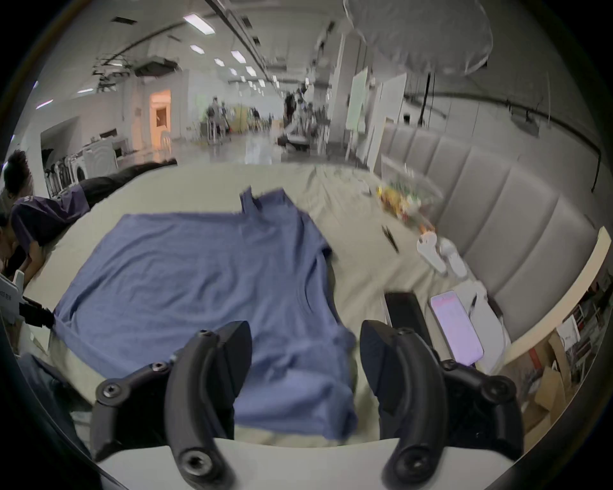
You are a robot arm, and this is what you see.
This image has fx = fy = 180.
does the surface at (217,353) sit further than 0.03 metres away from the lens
Yes.
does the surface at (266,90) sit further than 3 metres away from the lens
Yes.
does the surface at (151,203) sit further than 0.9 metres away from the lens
No.
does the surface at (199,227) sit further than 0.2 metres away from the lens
Yes.
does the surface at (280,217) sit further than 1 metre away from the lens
No.
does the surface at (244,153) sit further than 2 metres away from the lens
Yes.
